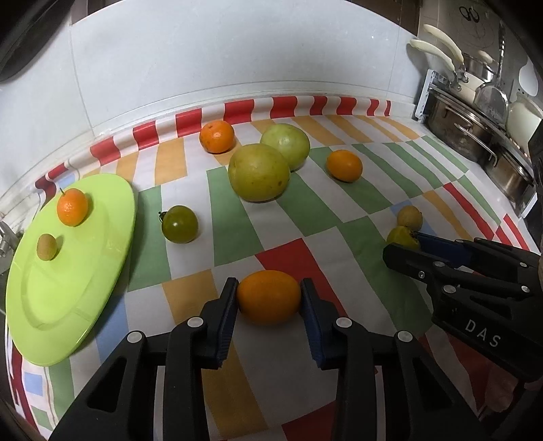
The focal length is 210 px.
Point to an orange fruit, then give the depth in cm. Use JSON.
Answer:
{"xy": [269, 296], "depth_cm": 10.0}

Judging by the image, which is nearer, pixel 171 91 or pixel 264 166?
pixel 264 166

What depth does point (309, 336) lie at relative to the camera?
88 mm

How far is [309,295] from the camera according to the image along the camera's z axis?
100 millimetres

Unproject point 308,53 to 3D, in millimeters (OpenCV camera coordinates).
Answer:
(66, -292, 247)

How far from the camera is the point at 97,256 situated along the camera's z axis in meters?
0.131

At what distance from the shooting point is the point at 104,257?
125 mm

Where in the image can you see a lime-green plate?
(68,288)

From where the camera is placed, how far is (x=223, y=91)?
0.841ft

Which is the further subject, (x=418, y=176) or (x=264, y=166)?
(x=418, y=176)

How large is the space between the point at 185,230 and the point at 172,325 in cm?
6.6

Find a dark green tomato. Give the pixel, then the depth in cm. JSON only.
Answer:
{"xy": [179, 224], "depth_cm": 13.8}

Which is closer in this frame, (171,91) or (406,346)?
(406,346)

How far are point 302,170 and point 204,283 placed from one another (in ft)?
0.492

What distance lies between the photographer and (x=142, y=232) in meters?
0.156

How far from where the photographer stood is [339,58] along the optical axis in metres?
0.265

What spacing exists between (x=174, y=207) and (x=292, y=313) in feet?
0.356

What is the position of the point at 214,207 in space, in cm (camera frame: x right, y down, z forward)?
(-4.7, -2.0, 17.6)

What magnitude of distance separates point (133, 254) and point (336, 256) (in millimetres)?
158

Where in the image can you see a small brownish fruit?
[47, 247]

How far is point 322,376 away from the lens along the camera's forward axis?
9.5 cm
